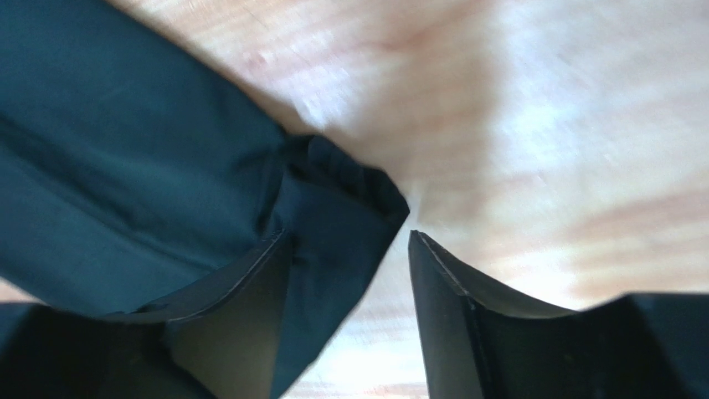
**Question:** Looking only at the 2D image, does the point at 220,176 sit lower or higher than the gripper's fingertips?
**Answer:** Higher

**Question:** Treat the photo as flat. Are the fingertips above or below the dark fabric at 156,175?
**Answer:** Below

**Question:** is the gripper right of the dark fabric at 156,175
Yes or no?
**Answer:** Yes

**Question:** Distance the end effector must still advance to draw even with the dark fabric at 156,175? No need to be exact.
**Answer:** 4 centimeters

